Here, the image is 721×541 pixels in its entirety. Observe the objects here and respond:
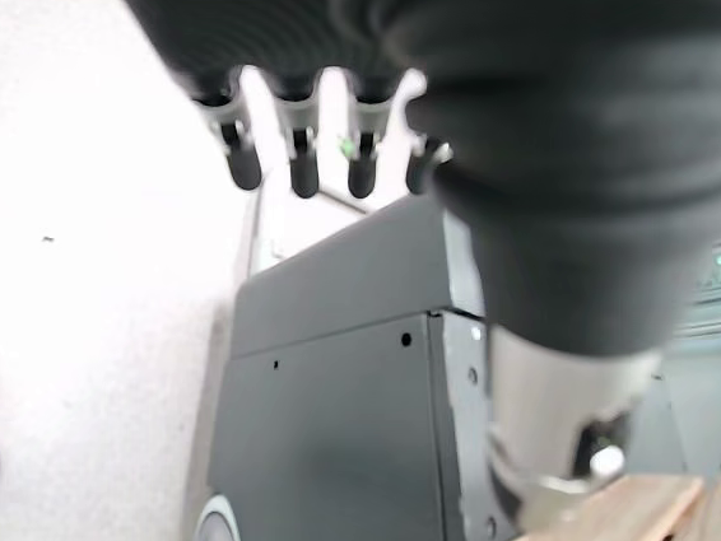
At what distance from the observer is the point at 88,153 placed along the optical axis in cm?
61.1

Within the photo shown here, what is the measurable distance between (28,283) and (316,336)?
39.0 cm

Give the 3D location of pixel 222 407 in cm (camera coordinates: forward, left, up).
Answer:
(50.9, 18.3, -18.2)

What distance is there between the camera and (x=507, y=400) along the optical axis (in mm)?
80

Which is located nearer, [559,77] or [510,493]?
[559,77]

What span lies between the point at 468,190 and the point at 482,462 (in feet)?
0.84

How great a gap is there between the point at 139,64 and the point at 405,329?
2.370 feet

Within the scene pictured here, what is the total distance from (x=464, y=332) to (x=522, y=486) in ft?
0.74

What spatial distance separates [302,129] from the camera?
0.497ft

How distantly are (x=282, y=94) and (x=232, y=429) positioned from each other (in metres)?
0.45

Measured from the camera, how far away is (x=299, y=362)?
16.41 inches

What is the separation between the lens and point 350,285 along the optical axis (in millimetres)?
396

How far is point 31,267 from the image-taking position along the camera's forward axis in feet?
1.67

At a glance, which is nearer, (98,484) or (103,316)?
(98,484)

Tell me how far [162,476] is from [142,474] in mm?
26

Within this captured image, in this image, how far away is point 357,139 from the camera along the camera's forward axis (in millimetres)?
156

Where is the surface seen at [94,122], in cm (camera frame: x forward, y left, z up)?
(63.6, 41.5, 22.9)

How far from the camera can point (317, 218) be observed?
2.854 ft

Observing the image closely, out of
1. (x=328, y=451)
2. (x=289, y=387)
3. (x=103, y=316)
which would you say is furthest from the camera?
(x=103, y=316)

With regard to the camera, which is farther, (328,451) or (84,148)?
(84,148)

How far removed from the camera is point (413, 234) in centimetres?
35.6

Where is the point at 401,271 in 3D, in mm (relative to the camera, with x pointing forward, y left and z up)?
(349, -36, -2)

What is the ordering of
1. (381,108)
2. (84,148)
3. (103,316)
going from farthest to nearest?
(84,148)
(103,316)
(381,108)
